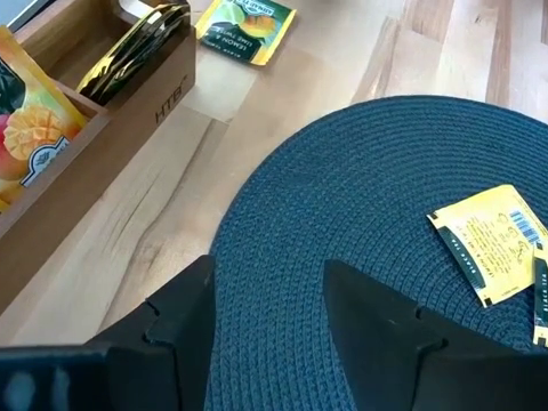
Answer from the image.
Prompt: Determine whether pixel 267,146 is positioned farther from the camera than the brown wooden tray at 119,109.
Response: yep

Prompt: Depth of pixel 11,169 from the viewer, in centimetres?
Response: I'd say 16.3cm.

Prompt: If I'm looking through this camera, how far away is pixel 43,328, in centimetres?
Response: Roughly 17.9cm.

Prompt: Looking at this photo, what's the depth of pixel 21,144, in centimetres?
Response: Roughly 16.4cm.

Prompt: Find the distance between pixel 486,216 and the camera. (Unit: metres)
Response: About 0.260m from the camera.

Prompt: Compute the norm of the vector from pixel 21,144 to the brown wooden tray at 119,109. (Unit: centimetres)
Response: About 5.1cm, straight-line.

